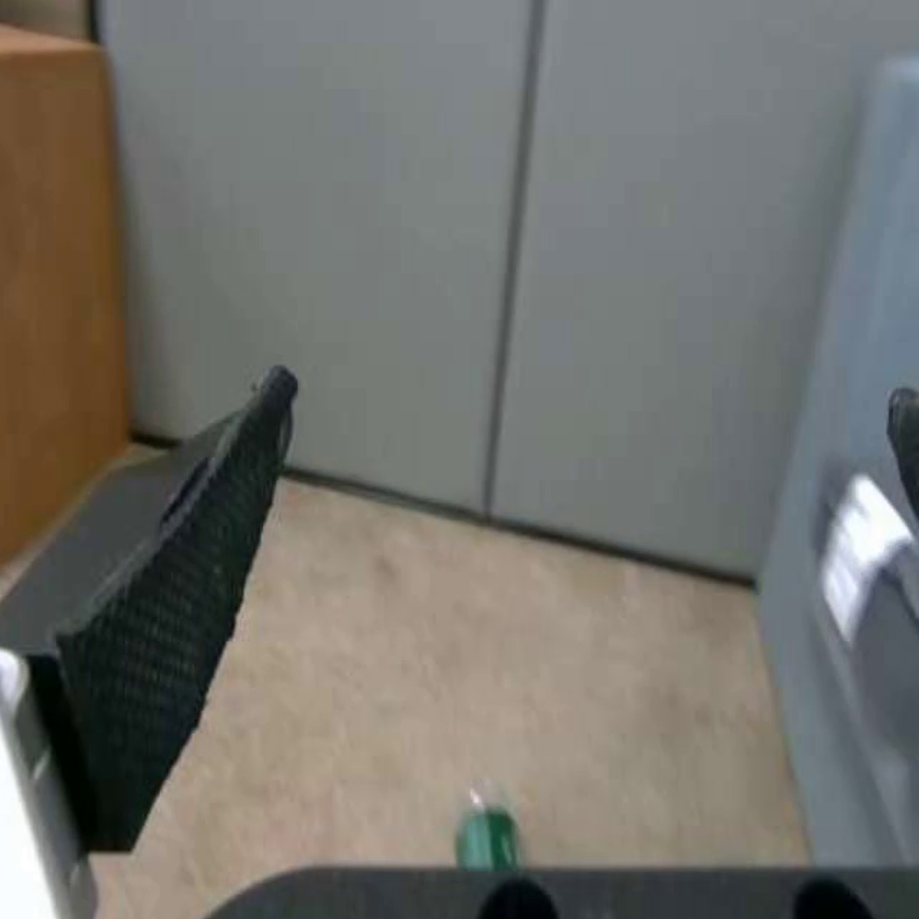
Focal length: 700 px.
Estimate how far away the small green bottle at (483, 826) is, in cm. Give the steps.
Real span ≈ 4.9 cm
Endpoints: (459, 826), (517, 826)
Span in the image = 517 - 459 = 58 px
Distance from the camera = focal length × real span / span in the image = 700 × 4.9 / 58 = 59.1 cm
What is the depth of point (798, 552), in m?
0.842
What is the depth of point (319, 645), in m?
0.815
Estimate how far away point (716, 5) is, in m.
0.819
